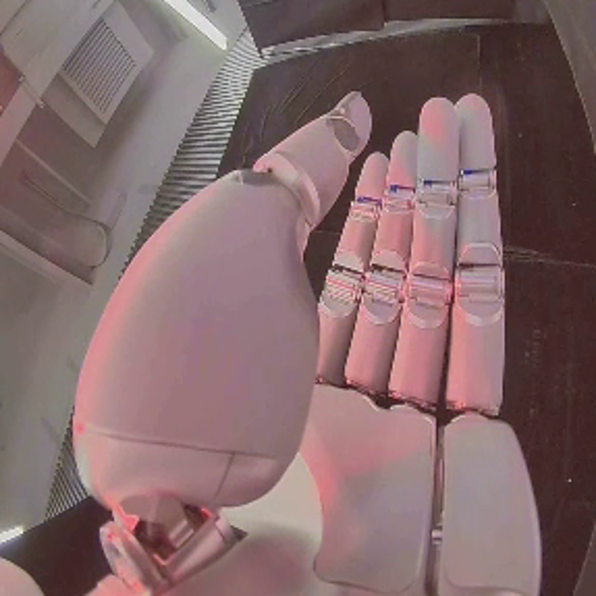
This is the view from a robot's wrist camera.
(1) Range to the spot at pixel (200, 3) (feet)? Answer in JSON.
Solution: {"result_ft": 5.6}
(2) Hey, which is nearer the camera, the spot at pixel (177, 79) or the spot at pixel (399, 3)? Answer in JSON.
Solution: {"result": "spot at pixel (399, 3)"}
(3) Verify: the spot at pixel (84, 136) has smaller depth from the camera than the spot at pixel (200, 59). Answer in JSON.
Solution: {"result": true}
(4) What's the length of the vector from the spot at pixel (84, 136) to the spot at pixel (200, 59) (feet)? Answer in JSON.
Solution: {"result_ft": 3.2}
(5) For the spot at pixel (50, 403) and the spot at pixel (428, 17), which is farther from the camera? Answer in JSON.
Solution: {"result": "spot at pixel (50, 403)"}
